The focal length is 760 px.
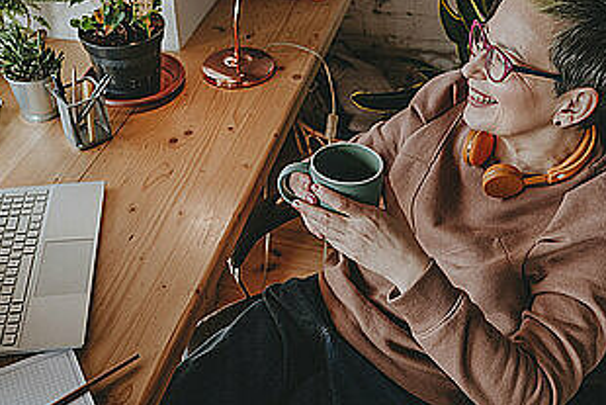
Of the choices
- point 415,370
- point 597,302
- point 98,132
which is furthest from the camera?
point 98,132

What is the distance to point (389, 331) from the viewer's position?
1259 mm

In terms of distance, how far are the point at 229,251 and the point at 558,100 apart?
58cm

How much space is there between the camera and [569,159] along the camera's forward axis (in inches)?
45.9

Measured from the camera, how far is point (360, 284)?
4.39 ft

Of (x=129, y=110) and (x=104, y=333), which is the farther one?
(x=129, y=110)

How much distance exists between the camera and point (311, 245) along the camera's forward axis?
2.39 metres

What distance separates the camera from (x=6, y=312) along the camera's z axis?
1097mm

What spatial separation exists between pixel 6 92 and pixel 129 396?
0.94 metres

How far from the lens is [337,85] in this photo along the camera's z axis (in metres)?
2.50

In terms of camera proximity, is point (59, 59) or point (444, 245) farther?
point (59, 59)

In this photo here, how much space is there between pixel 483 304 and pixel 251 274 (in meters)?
1.21

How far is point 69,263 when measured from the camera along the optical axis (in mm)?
1188

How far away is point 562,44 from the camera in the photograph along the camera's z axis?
1.10 meters

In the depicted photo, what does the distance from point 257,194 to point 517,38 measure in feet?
1.83

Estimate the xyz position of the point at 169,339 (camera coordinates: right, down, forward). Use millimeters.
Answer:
(-193, 196, 1081)

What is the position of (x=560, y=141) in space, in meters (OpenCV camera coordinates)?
(0.38, -0.09, 1.18)

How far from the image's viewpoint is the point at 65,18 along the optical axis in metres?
1.87

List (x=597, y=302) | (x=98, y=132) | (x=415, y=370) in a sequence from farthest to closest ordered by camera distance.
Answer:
(x=98, y=132), (x=415, y=370), (x=597, y=302)

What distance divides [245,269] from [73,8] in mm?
923

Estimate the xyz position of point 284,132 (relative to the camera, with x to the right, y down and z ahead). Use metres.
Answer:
(-0.04, -0.15, 1.58)

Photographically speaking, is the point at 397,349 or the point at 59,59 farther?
the point at 59,59

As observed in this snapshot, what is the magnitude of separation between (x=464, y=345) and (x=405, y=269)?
128mm
